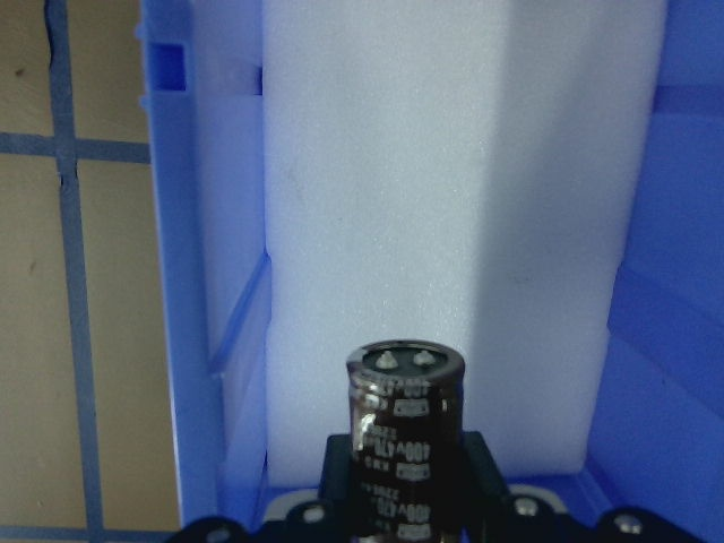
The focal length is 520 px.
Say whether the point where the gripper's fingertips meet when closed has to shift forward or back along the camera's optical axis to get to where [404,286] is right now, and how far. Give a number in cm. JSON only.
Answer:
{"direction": "forward", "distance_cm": 10.2}

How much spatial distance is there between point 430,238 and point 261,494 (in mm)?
155

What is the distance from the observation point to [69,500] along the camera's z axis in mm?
317

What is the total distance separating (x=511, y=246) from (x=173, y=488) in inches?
9.69

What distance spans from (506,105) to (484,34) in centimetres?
3.2

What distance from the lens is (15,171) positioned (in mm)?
257

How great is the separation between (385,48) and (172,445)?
0.25 metres

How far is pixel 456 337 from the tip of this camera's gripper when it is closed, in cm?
11.9

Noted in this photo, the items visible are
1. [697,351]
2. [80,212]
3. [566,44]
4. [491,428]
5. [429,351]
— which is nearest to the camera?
[429,351]

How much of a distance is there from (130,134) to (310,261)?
0.11 metres

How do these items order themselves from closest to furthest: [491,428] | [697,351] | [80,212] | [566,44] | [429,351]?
[429,351] → [697,351] → [566,44] → [80,212] → [491,428]

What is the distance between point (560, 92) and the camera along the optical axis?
239 mm

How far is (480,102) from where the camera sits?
0.24 meters

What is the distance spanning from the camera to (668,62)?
0.756 ft

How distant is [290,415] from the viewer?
275 mm

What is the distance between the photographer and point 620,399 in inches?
10.37

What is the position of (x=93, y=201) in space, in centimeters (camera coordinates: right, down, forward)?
(-13.9, -3.3, 26.3)

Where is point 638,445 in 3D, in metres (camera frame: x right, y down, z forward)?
(0.129, 0.084, 0.249)

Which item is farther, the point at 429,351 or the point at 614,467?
the point at 614,467

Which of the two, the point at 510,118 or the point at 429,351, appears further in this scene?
the point at 510,118

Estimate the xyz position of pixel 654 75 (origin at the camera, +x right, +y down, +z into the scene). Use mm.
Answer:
(131, -88, 238)

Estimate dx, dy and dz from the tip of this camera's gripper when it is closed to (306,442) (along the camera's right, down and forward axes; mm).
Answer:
(-44, 33, 120)

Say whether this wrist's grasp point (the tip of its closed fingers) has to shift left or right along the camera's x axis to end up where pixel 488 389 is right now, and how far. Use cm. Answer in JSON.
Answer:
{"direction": "right", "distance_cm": 5.3}

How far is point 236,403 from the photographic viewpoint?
0.18 m

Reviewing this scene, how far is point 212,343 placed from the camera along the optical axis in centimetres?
15.0

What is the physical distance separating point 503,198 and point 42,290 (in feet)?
0.80
